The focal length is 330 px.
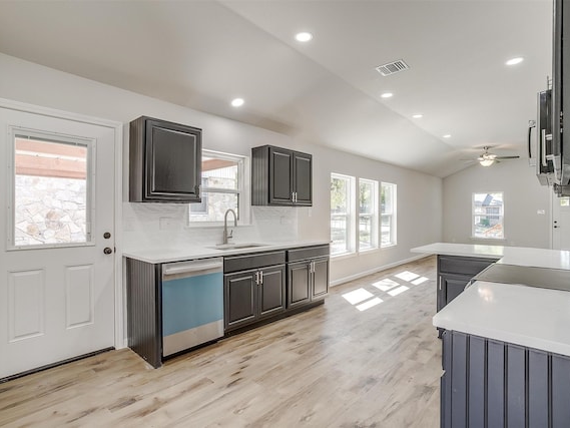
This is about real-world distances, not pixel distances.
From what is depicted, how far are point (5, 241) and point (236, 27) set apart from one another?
2.41 meters

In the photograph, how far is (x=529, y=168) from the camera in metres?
8.70

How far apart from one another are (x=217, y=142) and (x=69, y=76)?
154cm

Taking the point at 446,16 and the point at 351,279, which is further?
the point at 351,279

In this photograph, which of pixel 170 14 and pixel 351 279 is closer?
pixel 170 14

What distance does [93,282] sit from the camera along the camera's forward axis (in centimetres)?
292

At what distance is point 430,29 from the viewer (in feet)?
8.77

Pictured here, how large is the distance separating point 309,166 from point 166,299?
2.67 m

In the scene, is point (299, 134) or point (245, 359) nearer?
point (245, 359)

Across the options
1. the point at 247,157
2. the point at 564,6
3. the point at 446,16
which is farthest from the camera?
the point at 247,157

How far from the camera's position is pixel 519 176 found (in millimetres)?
8855

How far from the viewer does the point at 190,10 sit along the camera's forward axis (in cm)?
235

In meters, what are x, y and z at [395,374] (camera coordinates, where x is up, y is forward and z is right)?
(-1.27, 2.57, 0.88)

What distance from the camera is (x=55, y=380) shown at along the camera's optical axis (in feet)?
8.19

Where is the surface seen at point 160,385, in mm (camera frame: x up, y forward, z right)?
(-1270, 2418, -920)

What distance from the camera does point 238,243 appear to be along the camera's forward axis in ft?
13.3

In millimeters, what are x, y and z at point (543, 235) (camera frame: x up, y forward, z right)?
(-559, 8578, 6867)

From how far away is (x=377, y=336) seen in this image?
3.37m

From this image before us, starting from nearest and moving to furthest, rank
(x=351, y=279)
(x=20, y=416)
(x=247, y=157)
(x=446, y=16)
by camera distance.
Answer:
1. (x=20, y=416)
2. (x=446, y=16)
3. (x=247, y=157)
4. (x=351, y=279)

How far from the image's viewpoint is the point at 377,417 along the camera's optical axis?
6.69ft

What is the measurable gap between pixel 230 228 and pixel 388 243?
4.83 m

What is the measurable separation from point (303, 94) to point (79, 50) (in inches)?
86.3

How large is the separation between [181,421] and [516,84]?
486cm
